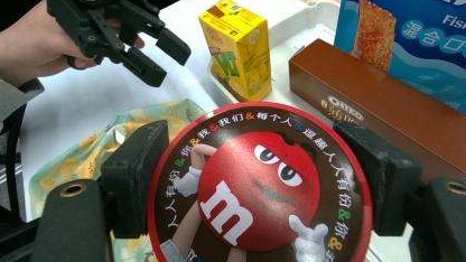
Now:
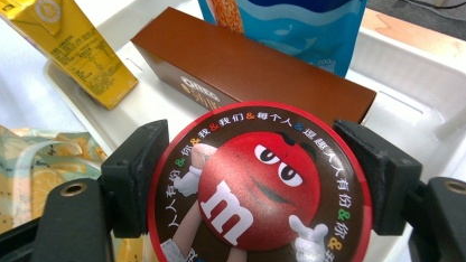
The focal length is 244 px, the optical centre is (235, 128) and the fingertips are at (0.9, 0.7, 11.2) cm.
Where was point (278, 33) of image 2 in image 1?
[422, 77]
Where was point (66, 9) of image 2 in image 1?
[262, 36]
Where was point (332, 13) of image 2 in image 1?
out of view
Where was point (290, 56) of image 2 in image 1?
[425, 94]
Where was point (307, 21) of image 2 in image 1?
[454, 74]
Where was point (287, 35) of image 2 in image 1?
[430, 80]
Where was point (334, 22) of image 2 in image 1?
out of view
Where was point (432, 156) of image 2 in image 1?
out of view
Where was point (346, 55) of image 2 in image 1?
out of view
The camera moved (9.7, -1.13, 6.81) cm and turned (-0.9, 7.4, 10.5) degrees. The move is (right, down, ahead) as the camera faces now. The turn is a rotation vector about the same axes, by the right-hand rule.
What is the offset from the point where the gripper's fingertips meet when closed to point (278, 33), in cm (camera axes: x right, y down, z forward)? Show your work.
Same point in image 1: (422, 77)
Lens distortion: small
With the camera's turn undone = (422, 77) rotated by (0.9, -7.4, -10.5) degrees = (366, 49)
Disparity in x = 366 - 278 = 88 px
Pixels from centre = 366 - 235 = 131 px
Depth = (focal length * move right - pixels from centre * move ahead) / disparity = (244 * 9.7 - 131 * 6.81) / 88 = (2366.8 - 892.11) / 88 = 1474.69 / 88 = 16.8 cm
Right of the camera = (x - centre x) * depth / focal length = (278 - 235) * 16.8 / 244 = 3.0 cm
Down from the camera = (y - centre y) * depth / focal length = (33 - 128) * 16.8 / 244 = -6.5 cm
From the fingertips = (right, down, depth) - fingertips = (3.0, -6.5, 16.8) - (0.9, 0.7, 11.2) = (2.1, -7.2, 5.6) cm
Between the fingers? no
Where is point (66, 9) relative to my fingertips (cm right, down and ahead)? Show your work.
Same point in image 1: (262, 36)
Lens distortion: small
With the camera's turn undone = (262, 36) rotated by (0.9, -7.4, -10.5) degrees = (213, 31)
Disparity in x = 213 - 66 = 147 px
Pixels from centre = 213 - 235 = -22 px
Depth = (focal length * move right - pixels from centre * move ahead) / disparity = (244 * 9.7 - (-22) * 6.81) / 147 = (2366.8 - (-149.82)) / 147 = 2516.62 / 147 = 17.1 cm
Right of the camera ≈ -12.0 cm
Down from the camera ≈ -8.4 cm
From the fingertips = (right, down, depth) - fingertips = (-12.0, -8.4, 17.1) - (0.9, 0.7, 11.2) = (-12.9, -9.1, 5.9) cm
Between the fingers? no
